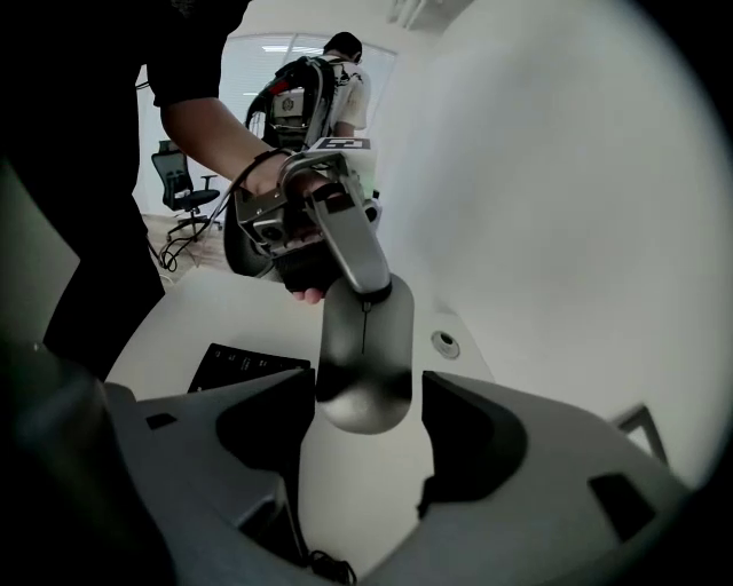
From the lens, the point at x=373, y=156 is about 13.6 cm away.
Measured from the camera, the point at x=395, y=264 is 91.7 cm away.
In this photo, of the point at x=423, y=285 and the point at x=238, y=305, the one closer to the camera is the point at x=238, y=305.
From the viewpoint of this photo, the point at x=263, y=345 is 20.7 cm away.
